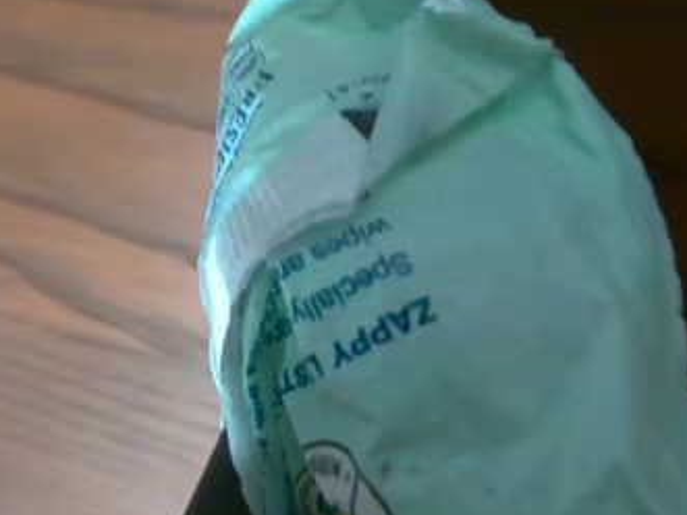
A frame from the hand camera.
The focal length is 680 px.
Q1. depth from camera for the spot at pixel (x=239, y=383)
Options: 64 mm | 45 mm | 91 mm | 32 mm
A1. 64 mm

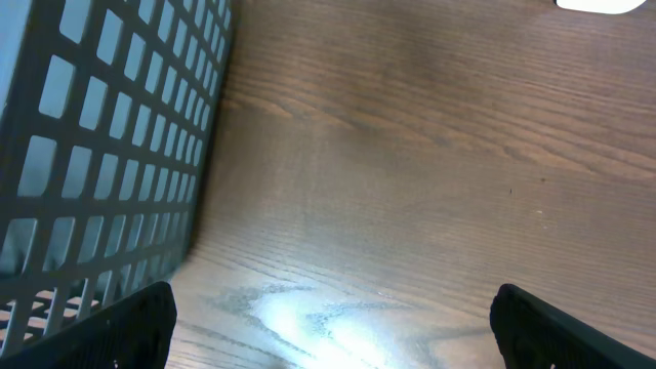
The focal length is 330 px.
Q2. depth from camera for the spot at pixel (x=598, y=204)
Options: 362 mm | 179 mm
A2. 362 mm

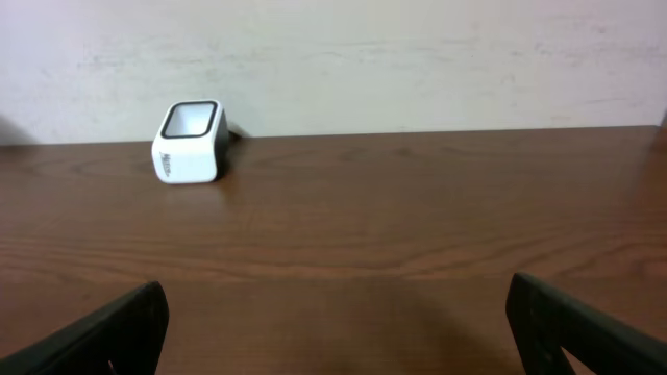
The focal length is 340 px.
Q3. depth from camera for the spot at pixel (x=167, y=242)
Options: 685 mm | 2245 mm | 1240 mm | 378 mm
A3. 378 mm

